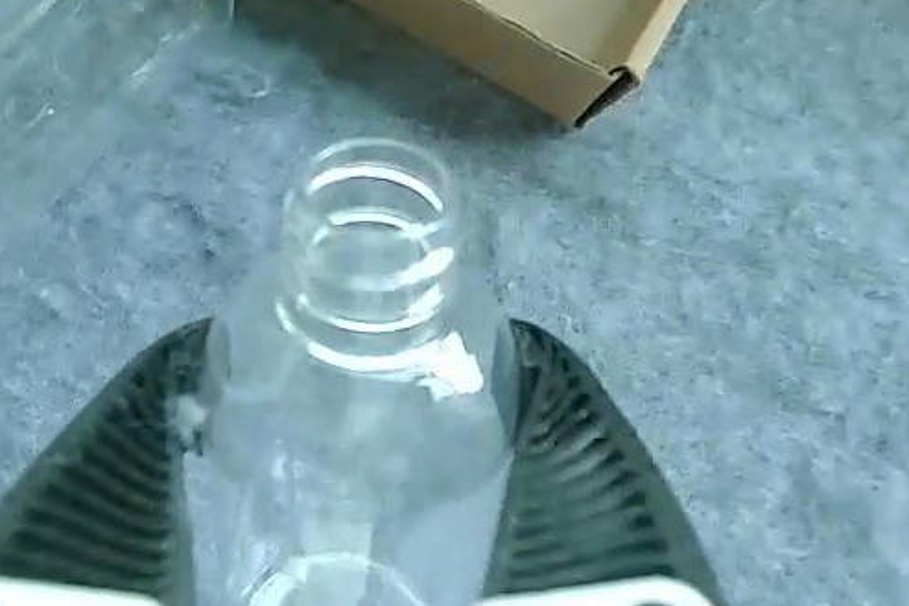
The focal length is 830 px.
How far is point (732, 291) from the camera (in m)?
0.236
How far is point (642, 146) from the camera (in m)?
0.246
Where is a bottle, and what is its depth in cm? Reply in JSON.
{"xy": [362, 363], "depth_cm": 11.4}
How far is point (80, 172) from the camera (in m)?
0.224
